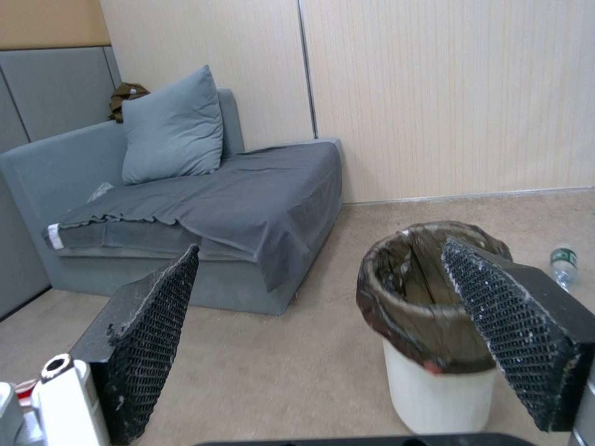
Between the point at (x=93, y=275) and the point at (x=263, y=353), the one lying at greater depth is the point at (x=93, y=275).
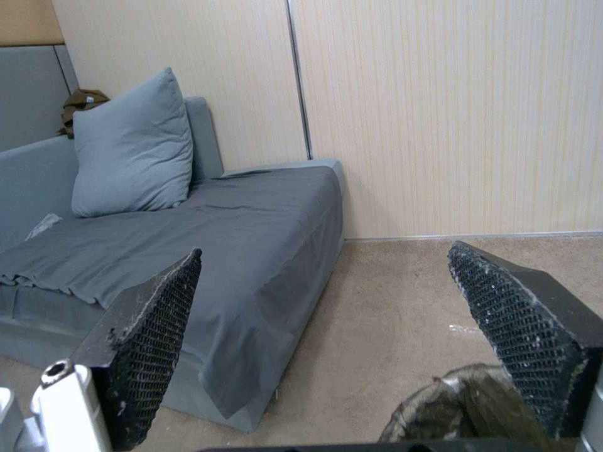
Between the point at (x=88, y=66) and the point at (x=453, y=336), the one lying at greater depth is the point at (x=88, y=66).
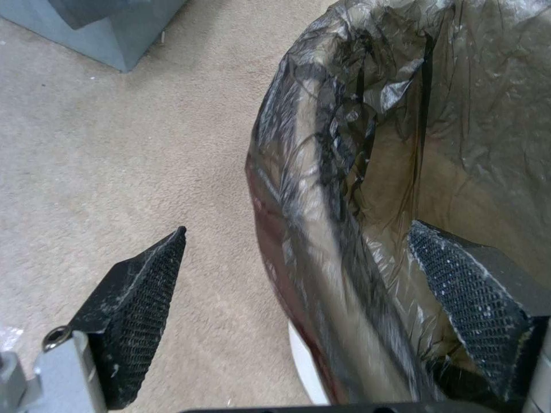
Between the point at (x=546, y=57) and the point at (x=251, y=319), the one lying at greater depth is the point at (x=251, y=319).
